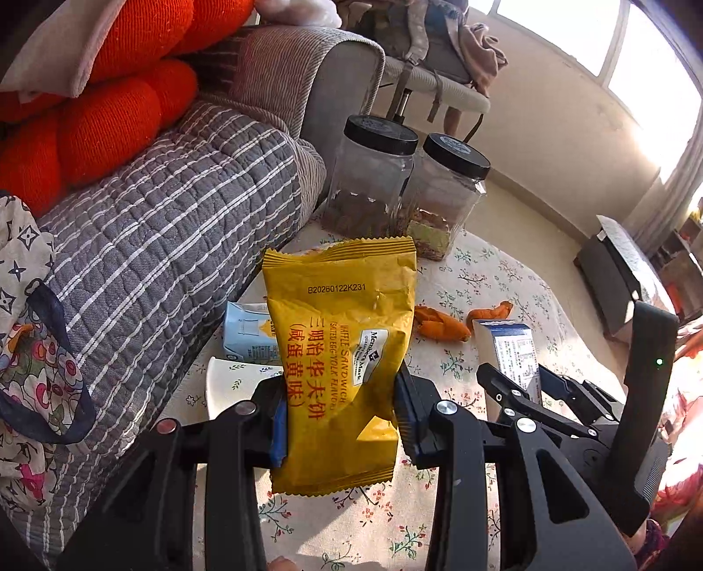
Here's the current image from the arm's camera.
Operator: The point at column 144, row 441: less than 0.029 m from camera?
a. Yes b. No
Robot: b
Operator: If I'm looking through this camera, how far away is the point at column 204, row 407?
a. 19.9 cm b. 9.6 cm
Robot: a
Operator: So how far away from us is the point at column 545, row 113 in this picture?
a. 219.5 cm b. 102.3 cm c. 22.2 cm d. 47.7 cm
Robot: b
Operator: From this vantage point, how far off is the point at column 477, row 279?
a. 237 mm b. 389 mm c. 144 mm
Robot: b
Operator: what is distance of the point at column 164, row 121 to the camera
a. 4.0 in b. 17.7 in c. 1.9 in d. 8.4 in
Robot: d
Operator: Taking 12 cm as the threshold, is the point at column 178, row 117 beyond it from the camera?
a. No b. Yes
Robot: b
